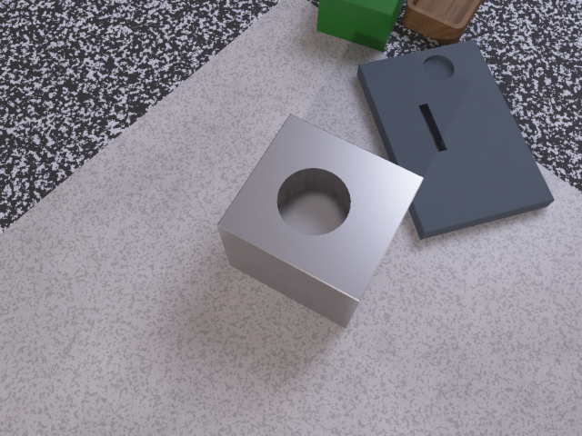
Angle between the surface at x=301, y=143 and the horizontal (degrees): 0
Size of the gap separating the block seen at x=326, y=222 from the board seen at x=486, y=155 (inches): 0.3
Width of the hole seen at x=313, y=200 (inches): 1.4
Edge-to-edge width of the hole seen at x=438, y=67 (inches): 0.8
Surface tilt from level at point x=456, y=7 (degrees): 0
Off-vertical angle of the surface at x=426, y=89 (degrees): 90
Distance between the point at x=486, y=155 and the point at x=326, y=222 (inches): 4.7
